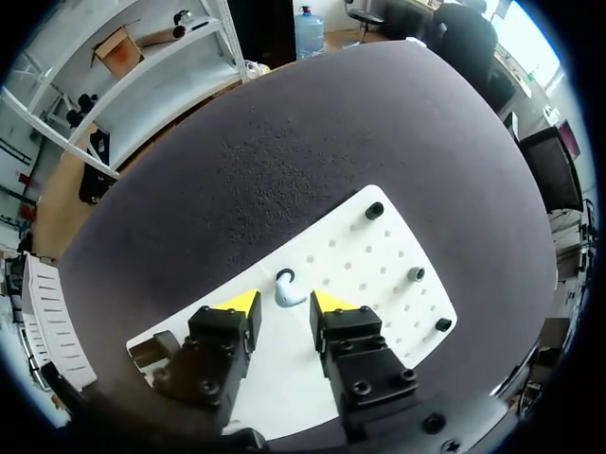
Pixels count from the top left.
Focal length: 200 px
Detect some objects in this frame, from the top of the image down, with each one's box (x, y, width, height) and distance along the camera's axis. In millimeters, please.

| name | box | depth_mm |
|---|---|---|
| white metal shelf | [108, 56, 132, 113] | 981 |
| white perforated board | [127, 185, 329, 255] | 140 |
| light blue plastic hook | [275, 269, 32, 39] | 103 |

